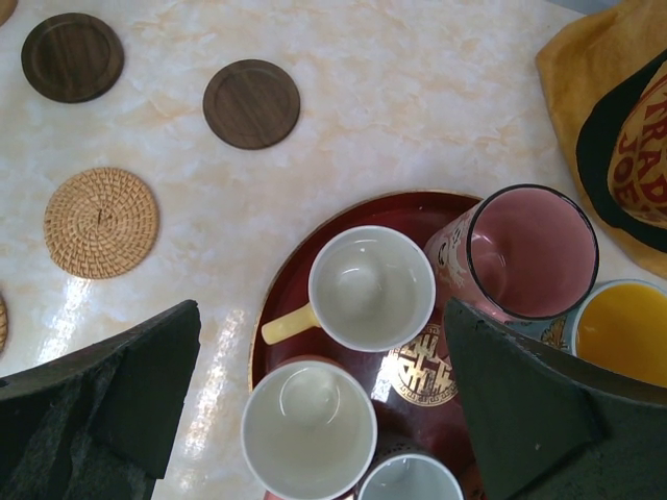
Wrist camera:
### To get the tall pink cup @ x=517, y=257 out of the picture by the shortest sideways route, do I slide it left or right?
[1] left
[2] right
[2] right

### Which side of the image centre has room free of the woven coaster @ x=100, y=219, left or right?
[1] right
[2] left
[1] right

### If the image gets a direction arrow showing which way the tall pink cup @ x=517, y=257 must move to reach the gripper, does it point left or right?
[1] left
[2] right
[1] left

### Mirror this picture across its horizontal midline: is the woven coaster @ x=100, y=219 now left or right of centre?
[1] right
[2] left
[2] left

